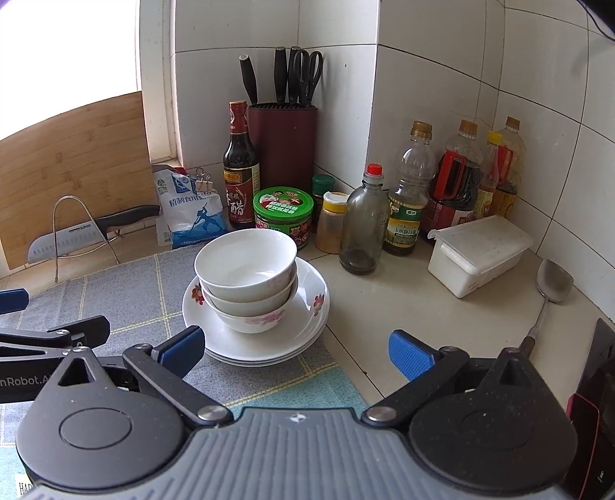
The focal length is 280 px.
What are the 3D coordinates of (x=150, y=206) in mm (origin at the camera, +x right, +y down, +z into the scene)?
(-265, -105, 465)

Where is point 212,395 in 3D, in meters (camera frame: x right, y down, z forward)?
(-0.092, 0.142, 0.279)

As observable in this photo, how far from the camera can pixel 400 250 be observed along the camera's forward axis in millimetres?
489

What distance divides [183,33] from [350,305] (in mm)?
564

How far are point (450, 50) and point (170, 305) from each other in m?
0.655

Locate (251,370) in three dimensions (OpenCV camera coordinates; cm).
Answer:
(-5.2, 12.1, 30.8)

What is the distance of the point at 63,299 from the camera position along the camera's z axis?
1.211 feet

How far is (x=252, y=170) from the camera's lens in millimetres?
485

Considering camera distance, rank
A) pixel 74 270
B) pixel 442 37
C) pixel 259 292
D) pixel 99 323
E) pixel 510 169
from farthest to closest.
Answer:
pixel 510 169, pixel 74 270, pixel 442 37, pixel 259 292, pixel 99 323

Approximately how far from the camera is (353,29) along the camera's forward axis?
337mm

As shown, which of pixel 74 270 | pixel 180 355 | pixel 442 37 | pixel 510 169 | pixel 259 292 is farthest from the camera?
pixel 510 169

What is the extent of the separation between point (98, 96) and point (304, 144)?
1.718 feet

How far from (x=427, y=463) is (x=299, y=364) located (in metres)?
0.294

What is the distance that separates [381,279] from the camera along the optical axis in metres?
0.444

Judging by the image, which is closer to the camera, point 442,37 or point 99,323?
point 99,323

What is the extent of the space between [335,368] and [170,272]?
305mm

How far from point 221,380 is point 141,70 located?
2.006 ft

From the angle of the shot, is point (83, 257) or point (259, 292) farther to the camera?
point (83, 257)

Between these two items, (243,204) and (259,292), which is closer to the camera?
(259,292)

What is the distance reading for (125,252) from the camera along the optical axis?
486 millimetres

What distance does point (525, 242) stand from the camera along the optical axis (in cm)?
42.4

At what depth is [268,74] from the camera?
19.65 inches

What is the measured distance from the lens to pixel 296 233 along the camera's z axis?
0.475 metres
